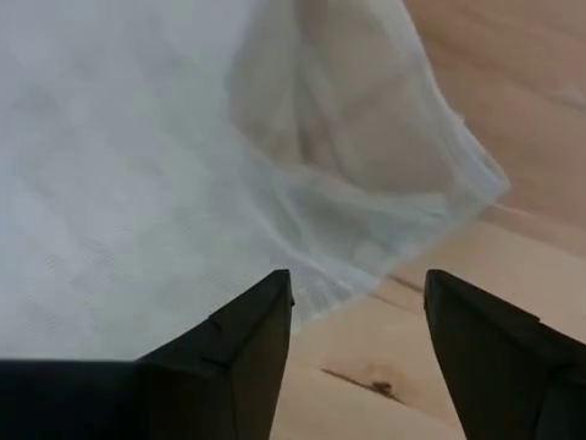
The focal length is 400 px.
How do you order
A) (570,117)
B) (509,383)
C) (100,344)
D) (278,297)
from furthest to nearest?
(100,344) > (570,117) > (278,297) > (509,383)

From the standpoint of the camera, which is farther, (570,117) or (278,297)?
(570,117)

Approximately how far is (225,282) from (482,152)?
0.371ft

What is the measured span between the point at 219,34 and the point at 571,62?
11.4cm

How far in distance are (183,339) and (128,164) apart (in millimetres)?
116

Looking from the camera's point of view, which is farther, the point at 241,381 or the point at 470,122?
the point at 470,122

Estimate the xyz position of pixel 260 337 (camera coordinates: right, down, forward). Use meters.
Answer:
(-0.006, 0.022, 0.073)

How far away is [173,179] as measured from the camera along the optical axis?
0.162 m

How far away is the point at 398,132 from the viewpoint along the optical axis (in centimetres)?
13.4

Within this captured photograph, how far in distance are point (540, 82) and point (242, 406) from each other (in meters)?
0.125

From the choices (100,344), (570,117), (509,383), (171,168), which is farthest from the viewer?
(100,344)

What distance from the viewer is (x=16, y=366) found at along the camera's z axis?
3.8 cm

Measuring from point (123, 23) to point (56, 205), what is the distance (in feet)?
0.282

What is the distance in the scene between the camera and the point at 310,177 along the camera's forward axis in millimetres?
147

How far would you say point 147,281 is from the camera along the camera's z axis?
0.181 metres

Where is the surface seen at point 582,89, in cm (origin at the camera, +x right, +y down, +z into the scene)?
(8.9, -4.0, 11.6)

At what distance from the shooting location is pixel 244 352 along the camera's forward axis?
0.214 feet

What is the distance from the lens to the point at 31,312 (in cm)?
20.7

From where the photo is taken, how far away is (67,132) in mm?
168

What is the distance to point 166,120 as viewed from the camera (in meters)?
0.155

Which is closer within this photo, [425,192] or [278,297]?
[278,297]

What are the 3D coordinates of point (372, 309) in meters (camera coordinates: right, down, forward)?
(0.032, 0.036, 0.157)

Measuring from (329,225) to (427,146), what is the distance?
1.81 inches
